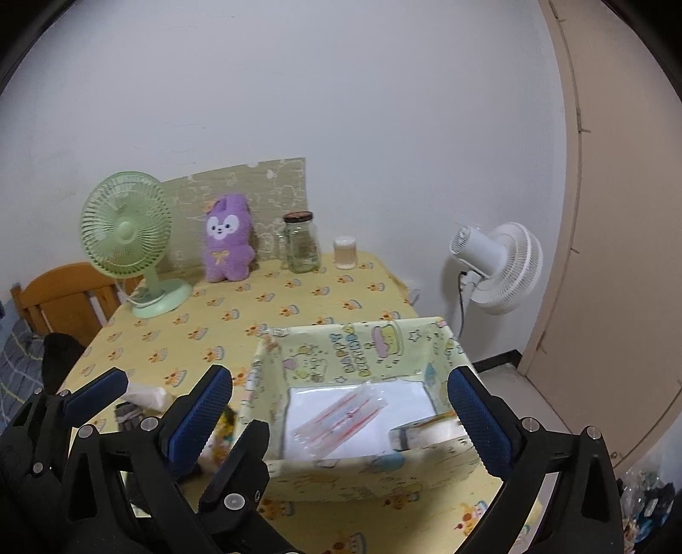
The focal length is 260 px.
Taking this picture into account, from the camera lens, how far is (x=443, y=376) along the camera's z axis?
0.814ft

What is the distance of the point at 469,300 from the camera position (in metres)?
0.74

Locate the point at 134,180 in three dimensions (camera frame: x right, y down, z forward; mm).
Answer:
(-390, -216, 352)

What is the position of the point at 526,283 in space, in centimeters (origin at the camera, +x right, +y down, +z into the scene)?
(49.3, -2.8, 56.5)

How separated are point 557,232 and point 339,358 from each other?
1.22 meters

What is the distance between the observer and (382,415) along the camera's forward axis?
0.890 ft

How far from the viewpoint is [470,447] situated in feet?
0.48

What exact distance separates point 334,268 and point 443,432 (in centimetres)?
52.9

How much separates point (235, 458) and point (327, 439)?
0.601 ft

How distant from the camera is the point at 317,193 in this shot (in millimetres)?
682

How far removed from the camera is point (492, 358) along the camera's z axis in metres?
1.18

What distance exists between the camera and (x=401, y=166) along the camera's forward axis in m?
0.68

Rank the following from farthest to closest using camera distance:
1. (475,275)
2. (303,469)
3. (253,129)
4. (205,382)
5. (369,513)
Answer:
(475,275) > (253,129) > (369,513) > (303,469) > (205,382)

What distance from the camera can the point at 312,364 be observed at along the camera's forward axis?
0.945 feet

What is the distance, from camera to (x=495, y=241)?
68.2cm

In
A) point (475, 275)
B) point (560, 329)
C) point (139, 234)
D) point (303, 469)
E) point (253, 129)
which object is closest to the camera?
point (303, 469)

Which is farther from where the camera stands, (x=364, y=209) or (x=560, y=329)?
(x=560, y=329)

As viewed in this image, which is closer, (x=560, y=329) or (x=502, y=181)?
(x=502, y=181)

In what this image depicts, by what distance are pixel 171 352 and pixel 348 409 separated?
332 millimetres

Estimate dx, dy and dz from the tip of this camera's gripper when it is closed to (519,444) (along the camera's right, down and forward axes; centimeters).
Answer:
(5.3, 0.9, -7.4)

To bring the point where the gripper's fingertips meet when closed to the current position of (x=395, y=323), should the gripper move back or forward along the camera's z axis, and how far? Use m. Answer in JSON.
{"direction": "forward", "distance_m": 0.146}

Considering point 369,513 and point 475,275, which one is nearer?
point 369,513

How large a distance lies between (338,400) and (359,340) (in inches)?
3.09

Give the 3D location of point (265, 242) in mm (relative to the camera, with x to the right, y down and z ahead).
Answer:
(-208, -147, 721)

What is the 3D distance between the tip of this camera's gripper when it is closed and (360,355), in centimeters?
16.2

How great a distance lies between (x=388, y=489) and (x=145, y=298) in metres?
0.63

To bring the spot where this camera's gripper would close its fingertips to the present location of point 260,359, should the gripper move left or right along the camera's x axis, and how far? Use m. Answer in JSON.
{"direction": "left", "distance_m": 0.075}
